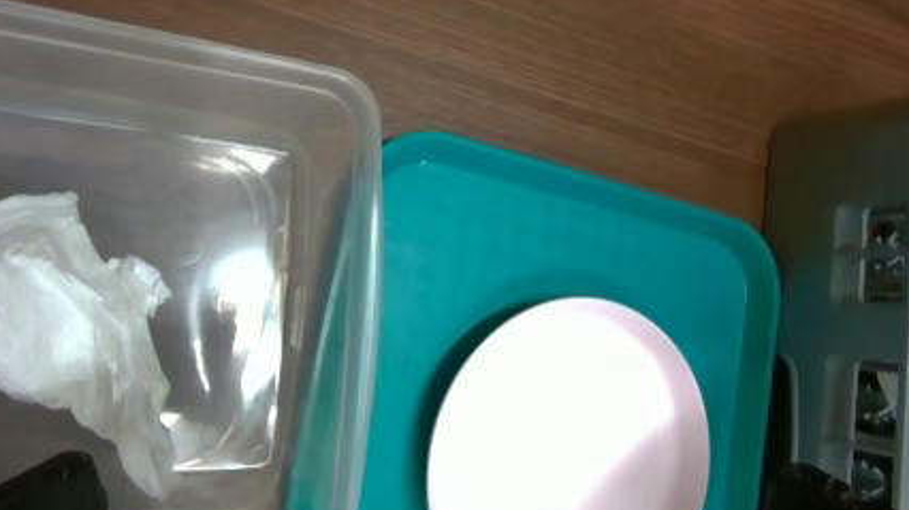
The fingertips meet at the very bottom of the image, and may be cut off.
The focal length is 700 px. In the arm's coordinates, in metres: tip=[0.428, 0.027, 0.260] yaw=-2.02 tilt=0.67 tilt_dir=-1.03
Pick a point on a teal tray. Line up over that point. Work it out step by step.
Teal tray: pixel (513, 231)
Spot straight below the gripper: (219, 359)
Error right in the picture ≈ 0.162 m
Error up in the picture ≈ 0.071 m
Picture right, in the arm's axes = (cos(yaw), sin(yaw)) = (cos(-2.02), sin(-2.02)) = (-0.434, -0.901)
Picture up, in the arm's axes = (-sin(yaw), cos(yaw)) = (0.901, -0.434)
Move = error right × picture right + error up × picture up = 0.162 × (-0.434, -0.901) + 0.071 × (0.901, -0.434) = (-0.006, -0.177) m
Target = tip + move = (0.428, 0.027) + (-0.006, -0.177) = (0.422, -0.150) m
Distance to move = √((-0.006)² + (-0.177)²) = 0.177 m
Lined up to begin with (within 0.02 m)? 0.177 ≥ 0.02, so no
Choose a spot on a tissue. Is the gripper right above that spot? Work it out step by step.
Tissue: pixel (11, 295)
Spot straight below the gripper: (219, 359)
Error right in the picture ≈ -0.081 m
Error up in the picture ≈ 0.028 m
Picture right, in the arm's axes = (cos(yaw), sin(yaw)) = (cos(-2.02), sin(-2.02)) = (-0.434, -0.901)
Picture up, in the arm's axes = (-sin(yaw), cos(yaw)) = (0.901, -0.434)
Move = error right × picture right + error up × picture up = -0.081 × (-0.434, -0.901) + 0.028 × (0.901, -0.434) = (0.060, 0.061) m
Target = tip + move = (0.428, 0.027) + (0.060, 0.061) = (0.488, 0.088) m
Distance to move = √(0.060² + 0.061²) = 0.086 m
Lined up (within 0.02 m)? 0.086 ≥ 0.02, so no
